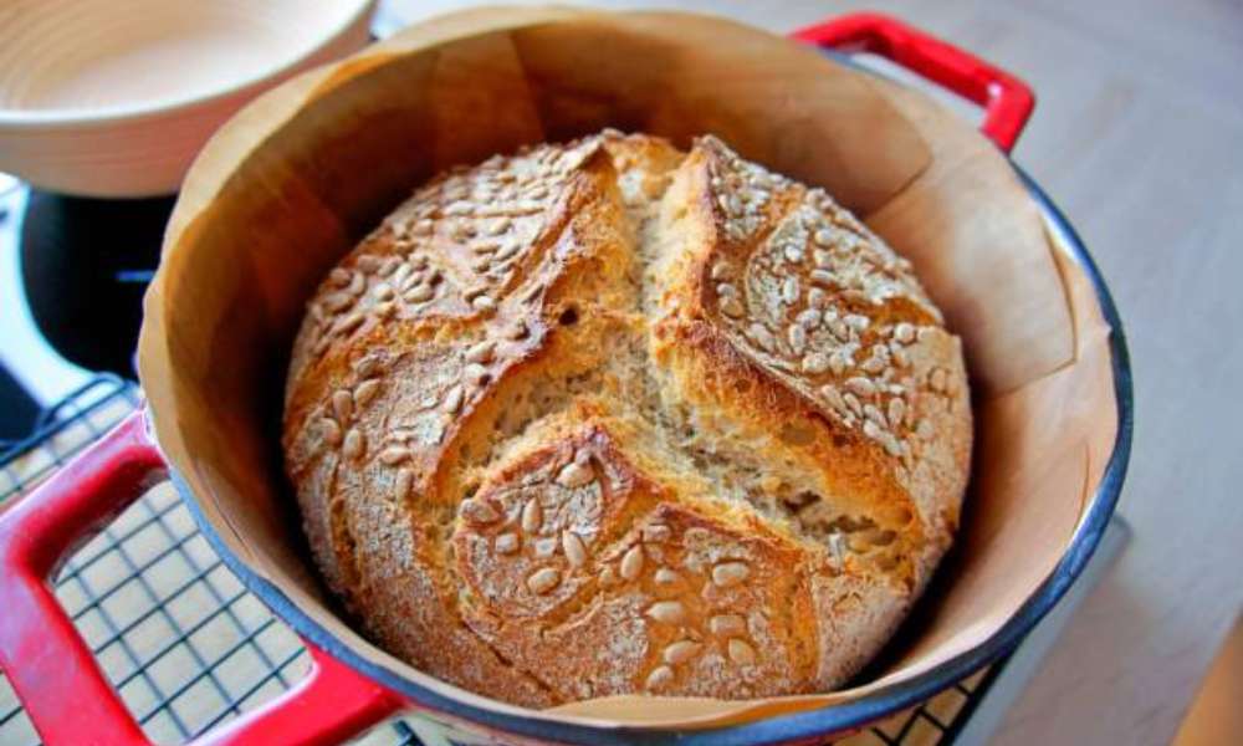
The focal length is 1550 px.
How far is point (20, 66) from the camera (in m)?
0.630
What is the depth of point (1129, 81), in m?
0.744
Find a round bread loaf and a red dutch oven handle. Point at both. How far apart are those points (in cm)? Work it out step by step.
Round bread loaf: at (627, 429), depth ≈ 47.8 cm
Red dutch oven handle: at (934, 67), depth ≈ 59.3 cm
Offset in the image plane ≈ 17.9 cm
Depth offset = 59.3 − 47.8 = 11.5 cm
Total distance = √(offset in the image plane² + depth offset²) = √(17.9² + 11.5²) = 21.3 cm
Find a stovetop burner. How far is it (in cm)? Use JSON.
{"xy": [91, 272], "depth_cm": 61.9}
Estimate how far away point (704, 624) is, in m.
0.462
